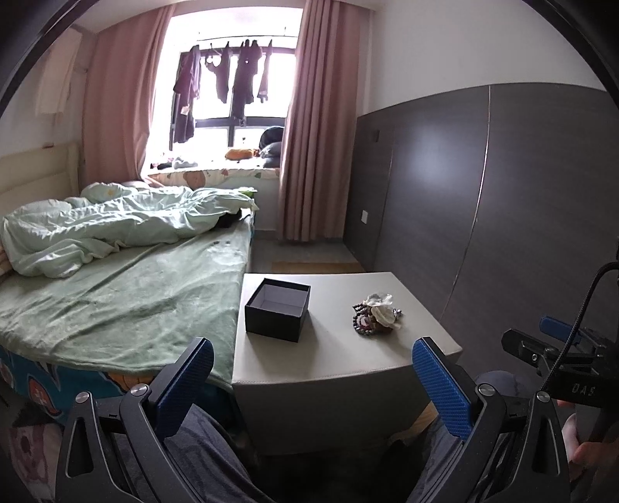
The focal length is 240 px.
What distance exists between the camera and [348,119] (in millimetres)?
1678

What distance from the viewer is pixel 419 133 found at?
0.980m

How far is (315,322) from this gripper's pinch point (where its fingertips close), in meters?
0.354

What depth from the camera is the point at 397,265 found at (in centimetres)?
129.0

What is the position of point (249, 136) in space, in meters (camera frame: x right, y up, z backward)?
(-0.739, 1.593, -2.483)

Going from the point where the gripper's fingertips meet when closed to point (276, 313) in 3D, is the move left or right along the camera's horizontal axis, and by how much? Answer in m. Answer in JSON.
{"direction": "left", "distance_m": 0.059}

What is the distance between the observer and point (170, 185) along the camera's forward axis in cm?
170.1

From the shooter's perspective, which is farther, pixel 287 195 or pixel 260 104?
pixel 260 104

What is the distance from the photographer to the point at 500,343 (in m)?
0.578

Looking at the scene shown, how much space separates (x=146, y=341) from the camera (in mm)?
355

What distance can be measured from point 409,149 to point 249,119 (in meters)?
2.128

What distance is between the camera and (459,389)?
0.065 metres

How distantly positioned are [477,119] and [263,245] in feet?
5.790

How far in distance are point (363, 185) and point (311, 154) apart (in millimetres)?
471

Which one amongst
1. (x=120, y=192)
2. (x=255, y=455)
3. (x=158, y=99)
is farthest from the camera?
(x=158, y=99)

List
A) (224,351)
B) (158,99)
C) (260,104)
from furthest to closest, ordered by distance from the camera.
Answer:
(260,104) > (158,99) > (224,351)

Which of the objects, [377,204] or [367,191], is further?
[367,191]

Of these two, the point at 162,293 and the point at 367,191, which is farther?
the point at 367,191

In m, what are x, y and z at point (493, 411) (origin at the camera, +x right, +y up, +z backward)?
(0.059, -0.046, -0.049)

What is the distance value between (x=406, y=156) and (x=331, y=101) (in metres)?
0.918

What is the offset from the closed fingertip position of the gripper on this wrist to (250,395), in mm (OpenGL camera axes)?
(-95, -163, -197)

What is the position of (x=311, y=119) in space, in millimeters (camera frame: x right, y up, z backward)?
(3, 1156, -1579)

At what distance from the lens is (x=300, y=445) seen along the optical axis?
459mm

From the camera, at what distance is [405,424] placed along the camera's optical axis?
0.507 m

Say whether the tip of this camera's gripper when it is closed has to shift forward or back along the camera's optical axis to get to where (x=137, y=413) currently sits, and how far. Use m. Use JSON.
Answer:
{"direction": "back", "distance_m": 0.081}

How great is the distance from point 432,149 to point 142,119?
209.8 cm

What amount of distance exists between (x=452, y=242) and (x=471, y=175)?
0.287 meters
